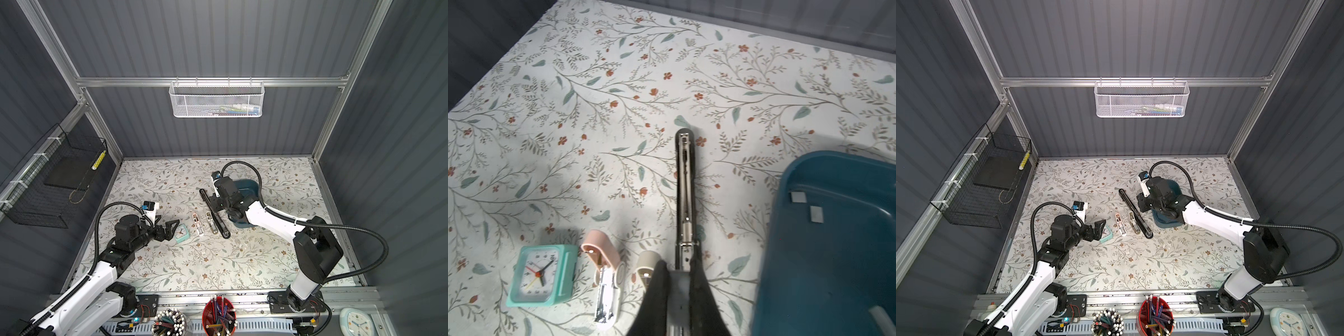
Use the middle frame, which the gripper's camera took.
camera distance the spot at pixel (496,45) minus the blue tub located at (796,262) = 26 cm
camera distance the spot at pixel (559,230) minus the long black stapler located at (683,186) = 4 cm
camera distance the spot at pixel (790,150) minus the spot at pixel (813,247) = 5 cm
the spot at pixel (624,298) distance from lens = 23 cm
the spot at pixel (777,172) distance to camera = 25 cm
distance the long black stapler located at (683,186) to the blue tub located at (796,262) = 15 cm
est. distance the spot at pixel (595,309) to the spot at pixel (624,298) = 4 cm
